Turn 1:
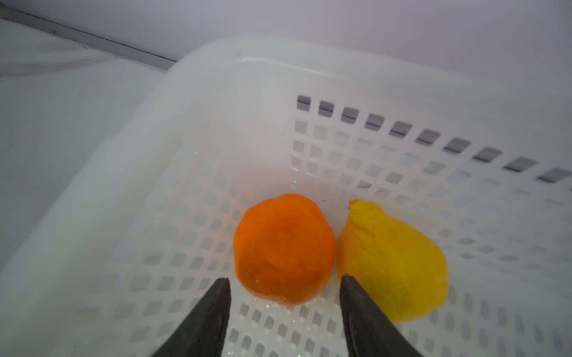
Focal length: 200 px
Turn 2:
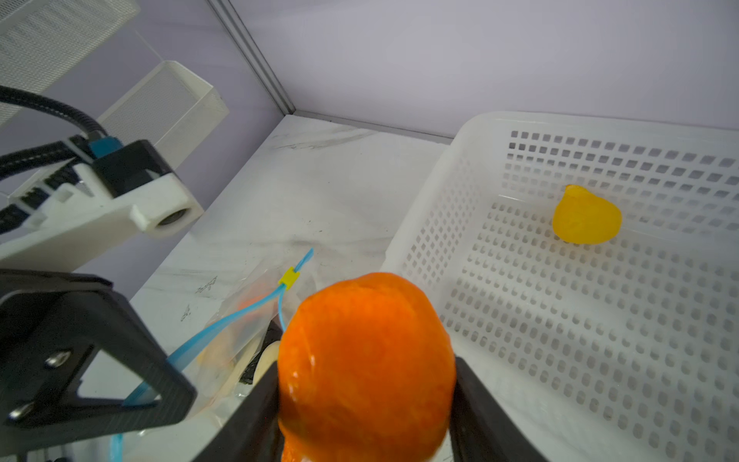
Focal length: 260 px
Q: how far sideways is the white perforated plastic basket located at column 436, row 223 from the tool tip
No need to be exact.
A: Right by 8 cm.
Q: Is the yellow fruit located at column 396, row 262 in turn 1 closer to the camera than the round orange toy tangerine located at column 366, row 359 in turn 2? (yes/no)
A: No.
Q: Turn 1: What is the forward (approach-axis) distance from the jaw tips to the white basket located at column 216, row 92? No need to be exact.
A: 4 cm.
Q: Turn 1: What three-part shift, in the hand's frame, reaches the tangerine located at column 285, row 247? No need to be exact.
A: Right by 0 cm / up by 0 cm / forward by 2 cm.
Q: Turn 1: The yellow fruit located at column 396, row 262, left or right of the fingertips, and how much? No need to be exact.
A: Right by 6 cm.
